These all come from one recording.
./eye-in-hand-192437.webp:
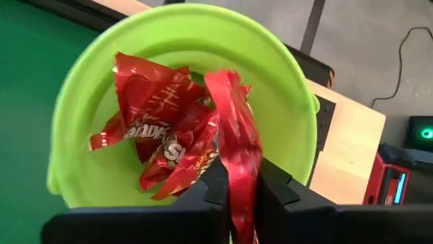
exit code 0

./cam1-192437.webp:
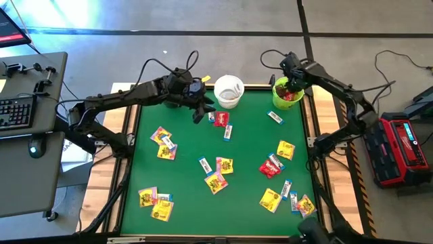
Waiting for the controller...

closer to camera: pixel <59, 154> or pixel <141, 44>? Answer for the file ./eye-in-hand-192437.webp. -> Pixel <59, 154>.
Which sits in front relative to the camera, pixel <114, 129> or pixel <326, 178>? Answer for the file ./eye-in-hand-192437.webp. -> Pixel <114, 129>.
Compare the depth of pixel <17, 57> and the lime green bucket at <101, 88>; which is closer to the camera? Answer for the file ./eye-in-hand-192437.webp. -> The lime green bucket at <101, 88>.
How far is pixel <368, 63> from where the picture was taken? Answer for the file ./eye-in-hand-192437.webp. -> Approximately 144.8cm.
